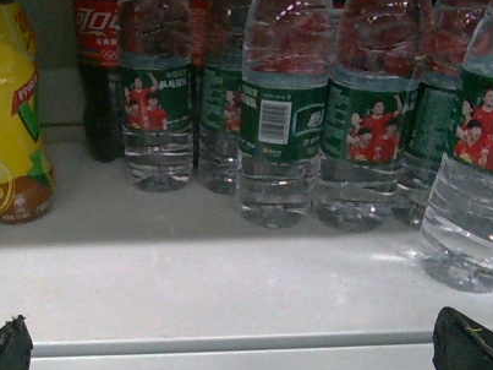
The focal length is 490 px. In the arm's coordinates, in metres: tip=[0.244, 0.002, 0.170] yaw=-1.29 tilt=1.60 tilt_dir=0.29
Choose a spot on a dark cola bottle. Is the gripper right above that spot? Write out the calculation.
Dark cola bottle: pixel (94, 45)
Where the gripper would land: below the image
Offset right in the image ≈ -0.090 m
Offset up in the image ≈ 0.398 m
Image right, in the arm's axes = (cos(yaw), sin(yaw)) = (cos(-1.29), sin(-1.29)) = (0.277, -0.961)
Image up, in the arm's axes = (-sin(yaw), cos(yaw)) = (0.961, 0.277)
Move = offset right * image right + offset up * image up = -0.090 * (0.277, -0.961) + 0.398 * (0.961, 0.277) = (0.358, 0.197) m
Target = tip + move = (0.244, 0.002) + (0.358, 0.197) = (0.602, 0.199) m
Distance to move = sqrt(0.358^2 + 0.197^2) = 0.409 m
Lined up (within 0.02 m)? 0.409 >= 0.02, so no
